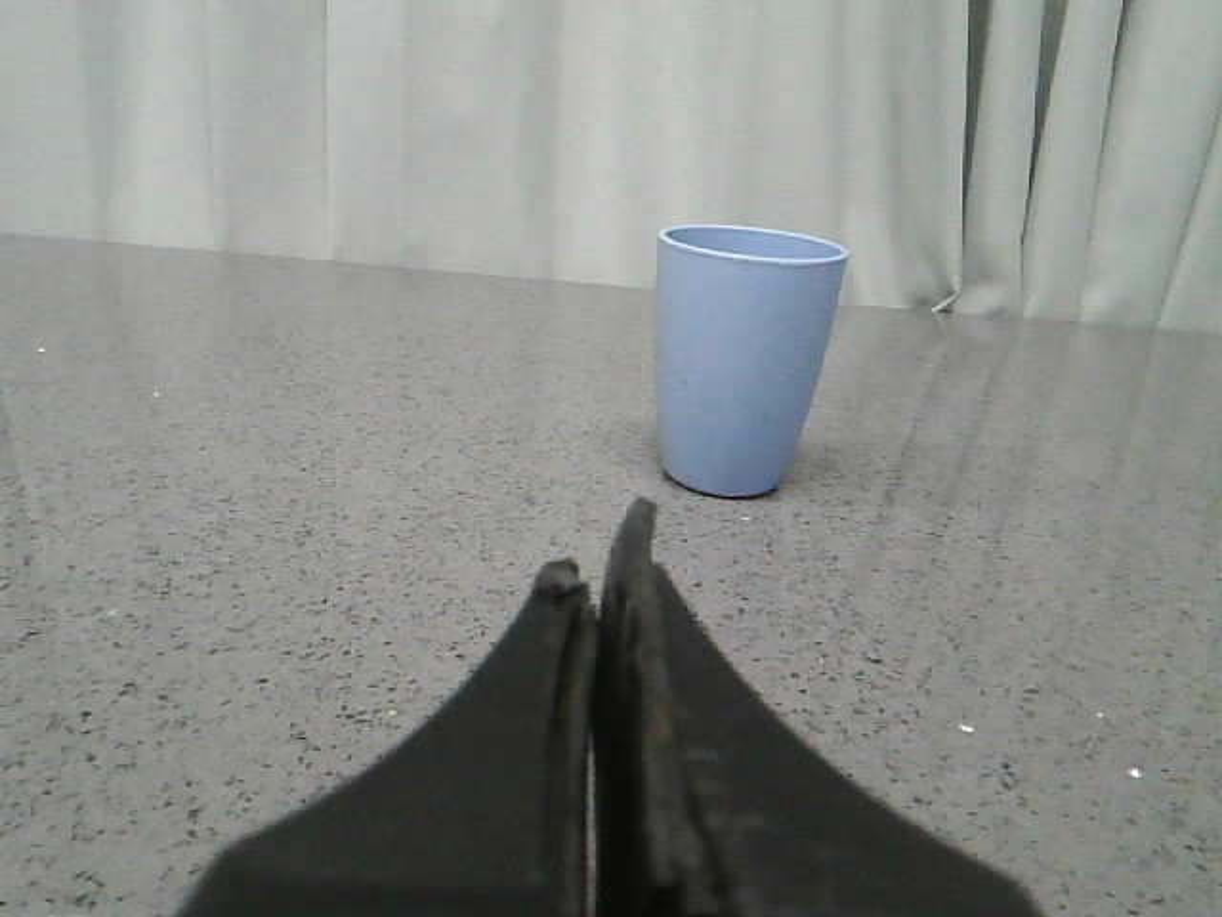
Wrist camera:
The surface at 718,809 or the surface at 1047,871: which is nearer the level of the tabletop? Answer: the surface at 1047,871
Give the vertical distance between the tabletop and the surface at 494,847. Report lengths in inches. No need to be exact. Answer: 5 inches
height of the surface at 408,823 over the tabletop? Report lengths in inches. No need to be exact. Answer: 5 inches
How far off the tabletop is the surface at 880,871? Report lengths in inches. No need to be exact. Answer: 5 inches
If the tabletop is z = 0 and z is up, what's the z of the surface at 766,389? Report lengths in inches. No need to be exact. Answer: 2 inches
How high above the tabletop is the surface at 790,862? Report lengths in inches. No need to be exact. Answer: 5 inches
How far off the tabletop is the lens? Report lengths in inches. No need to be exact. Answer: 7 inches
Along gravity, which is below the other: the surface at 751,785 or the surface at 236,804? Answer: the surface at 236,804
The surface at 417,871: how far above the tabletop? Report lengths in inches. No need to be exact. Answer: 5 inches
